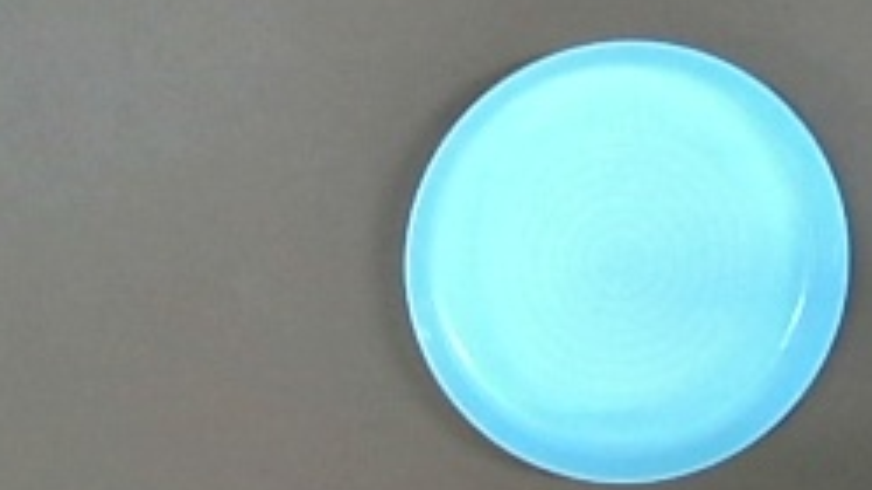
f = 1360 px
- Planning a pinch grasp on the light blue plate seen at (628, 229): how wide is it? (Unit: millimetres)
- Best guess: 186 millimetres.
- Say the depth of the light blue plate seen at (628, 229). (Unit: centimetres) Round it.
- The depth is 58 centimetres.
